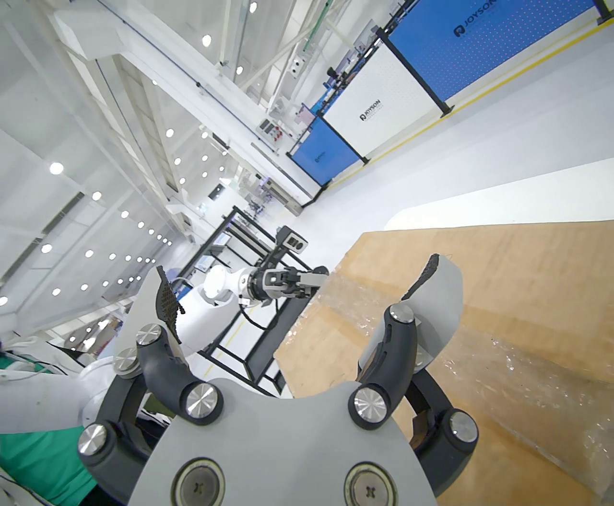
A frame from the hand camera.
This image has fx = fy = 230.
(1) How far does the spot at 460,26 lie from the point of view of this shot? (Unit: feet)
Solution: Its depth is about 6.0 feet.
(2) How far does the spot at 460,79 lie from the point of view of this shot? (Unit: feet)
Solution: Its depth is about 7.1 feet.
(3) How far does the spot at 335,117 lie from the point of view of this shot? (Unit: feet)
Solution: Its depth is about 10.8 feet.
